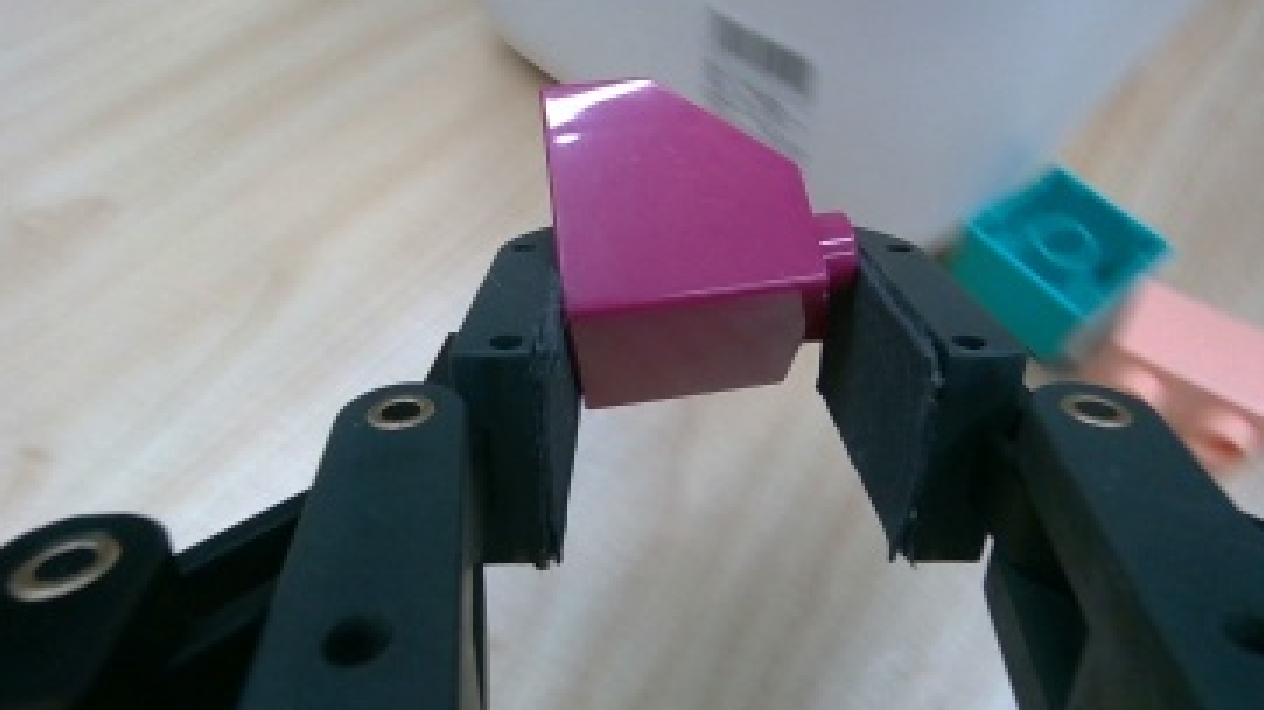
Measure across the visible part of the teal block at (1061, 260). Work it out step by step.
Actual size ≈ 3.4 cm
Opposite edges: (1000, 203), (1112, 309)
Size in the image = √((1112 - 1000)² + (309 - 203)²) = 154 px
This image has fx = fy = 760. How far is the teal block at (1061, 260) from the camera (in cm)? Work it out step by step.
Depth = focal length · actual size / size in the image = 760 · 3.4 / 154 = 16.8 cm
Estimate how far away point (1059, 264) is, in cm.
16.3
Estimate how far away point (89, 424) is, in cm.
17.2
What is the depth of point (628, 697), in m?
0.139
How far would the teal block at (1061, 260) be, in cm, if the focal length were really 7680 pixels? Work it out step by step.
Depth = focal length · actual size / size in the image = 7680 · 3.4 / 154 = 169.6 cm
